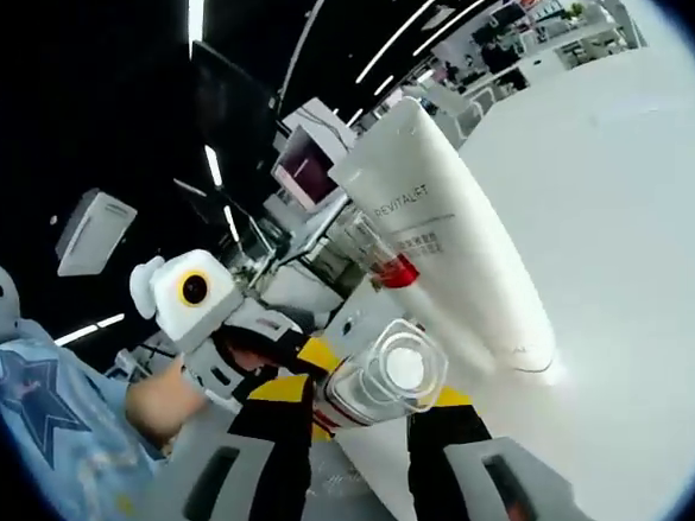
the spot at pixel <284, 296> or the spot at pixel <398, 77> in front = The spot at pixel <284, 296>
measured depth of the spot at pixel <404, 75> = 369 cm
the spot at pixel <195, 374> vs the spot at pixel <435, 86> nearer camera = The spot at pixel <195, 374>
